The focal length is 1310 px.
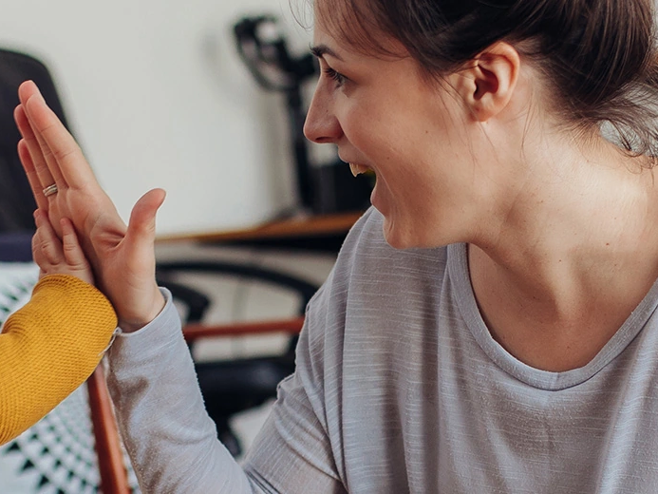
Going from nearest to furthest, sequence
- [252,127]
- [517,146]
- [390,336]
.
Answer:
[517,146] < [390,336] < [252,127]

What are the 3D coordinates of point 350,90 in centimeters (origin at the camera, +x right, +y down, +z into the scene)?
(1, -11, 91)

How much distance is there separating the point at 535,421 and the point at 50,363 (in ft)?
1.23

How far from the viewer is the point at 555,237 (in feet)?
3.17

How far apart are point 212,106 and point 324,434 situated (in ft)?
6.57

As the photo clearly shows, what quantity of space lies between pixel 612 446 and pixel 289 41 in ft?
7.49

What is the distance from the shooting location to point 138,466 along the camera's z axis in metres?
1.01

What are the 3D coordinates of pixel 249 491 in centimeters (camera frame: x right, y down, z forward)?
(-6, 20, 104)

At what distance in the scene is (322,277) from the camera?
3262 mm

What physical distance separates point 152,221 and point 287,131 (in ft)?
7.78

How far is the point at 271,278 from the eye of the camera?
272 cm

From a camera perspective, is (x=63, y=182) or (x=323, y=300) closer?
(x=63, y=182)

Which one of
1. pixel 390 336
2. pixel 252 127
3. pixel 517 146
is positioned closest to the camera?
pixel 517 146

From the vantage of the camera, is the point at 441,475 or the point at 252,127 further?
the point at 252,127

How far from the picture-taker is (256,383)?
76.2 inches

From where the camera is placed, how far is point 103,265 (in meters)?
0.95

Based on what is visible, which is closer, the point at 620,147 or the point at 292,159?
the point at 620,147

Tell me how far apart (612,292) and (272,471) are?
0.32 metres

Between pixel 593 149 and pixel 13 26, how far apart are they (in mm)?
1659

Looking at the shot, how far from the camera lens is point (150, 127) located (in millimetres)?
2787

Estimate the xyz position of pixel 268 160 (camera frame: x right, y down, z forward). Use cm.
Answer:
(-15, -22, 324)

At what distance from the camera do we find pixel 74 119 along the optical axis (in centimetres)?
254

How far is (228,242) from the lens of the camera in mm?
2882
